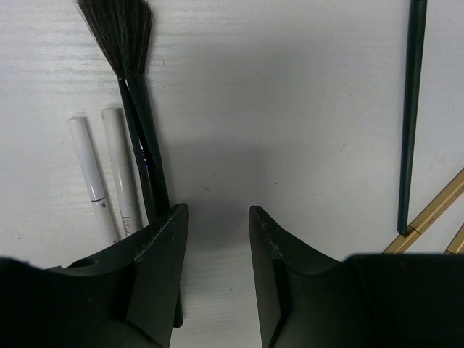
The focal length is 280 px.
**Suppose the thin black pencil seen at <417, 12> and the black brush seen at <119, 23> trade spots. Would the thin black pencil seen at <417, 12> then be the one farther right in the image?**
No.

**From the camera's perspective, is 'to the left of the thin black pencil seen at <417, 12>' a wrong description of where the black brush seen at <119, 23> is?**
No.

